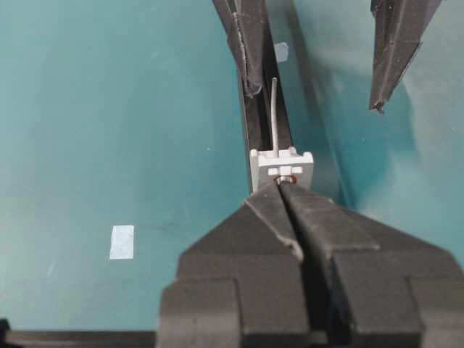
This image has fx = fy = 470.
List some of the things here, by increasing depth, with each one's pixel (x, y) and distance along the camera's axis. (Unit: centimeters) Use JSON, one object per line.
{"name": "black metal rail", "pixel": [255, 110], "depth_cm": 21.6}
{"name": "white tape piece", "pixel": [122, 236], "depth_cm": 22.1}
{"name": "white tape piece", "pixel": [281, 49], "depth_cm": 30.3}

